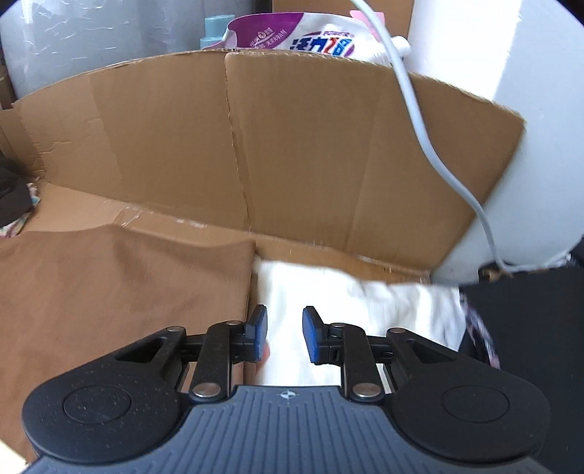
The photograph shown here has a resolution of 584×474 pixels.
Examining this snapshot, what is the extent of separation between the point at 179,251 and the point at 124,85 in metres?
0.208

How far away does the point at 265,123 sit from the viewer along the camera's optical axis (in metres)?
0.216

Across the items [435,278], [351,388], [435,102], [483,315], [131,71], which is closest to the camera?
[351,388]

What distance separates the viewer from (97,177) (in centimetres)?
36.4

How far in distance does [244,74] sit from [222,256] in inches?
7.63

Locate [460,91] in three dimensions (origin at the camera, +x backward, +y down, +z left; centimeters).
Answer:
(-13.4, -10.4, -11.5)

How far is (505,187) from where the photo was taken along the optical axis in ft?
0.609

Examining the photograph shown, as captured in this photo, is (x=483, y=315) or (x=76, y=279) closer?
(x=483, y=315)

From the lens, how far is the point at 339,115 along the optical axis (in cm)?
18.7

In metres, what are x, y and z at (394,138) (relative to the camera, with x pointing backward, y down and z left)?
(-0.185, -0.082, -0.080)

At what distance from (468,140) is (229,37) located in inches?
9.24

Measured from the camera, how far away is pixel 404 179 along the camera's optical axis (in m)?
0.214

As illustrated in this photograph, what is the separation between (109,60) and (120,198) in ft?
0.740

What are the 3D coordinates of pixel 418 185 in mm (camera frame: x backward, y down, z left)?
(-212, -53, -111)

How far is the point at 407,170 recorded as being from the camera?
0.670ft

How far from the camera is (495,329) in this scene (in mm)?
154

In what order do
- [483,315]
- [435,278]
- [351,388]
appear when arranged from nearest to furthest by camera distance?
1. [351,388]
2. [483,315]
3. [435,278]

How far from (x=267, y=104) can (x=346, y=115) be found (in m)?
0.065

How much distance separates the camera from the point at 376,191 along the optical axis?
0.774 ft

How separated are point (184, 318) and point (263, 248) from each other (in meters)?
0.127

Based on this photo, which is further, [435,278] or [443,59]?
[435,278]

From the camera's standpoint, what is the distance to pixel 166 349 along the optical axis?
0.239ft

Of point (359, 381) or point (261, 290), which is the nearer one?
point (359, 381)
